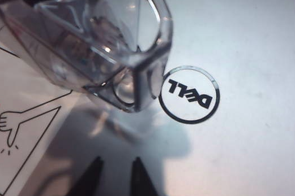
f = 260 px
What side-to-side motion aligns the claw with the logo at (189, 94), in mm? 38 millimeters right
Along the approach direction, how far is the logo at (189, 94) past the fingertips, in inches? 3 inches
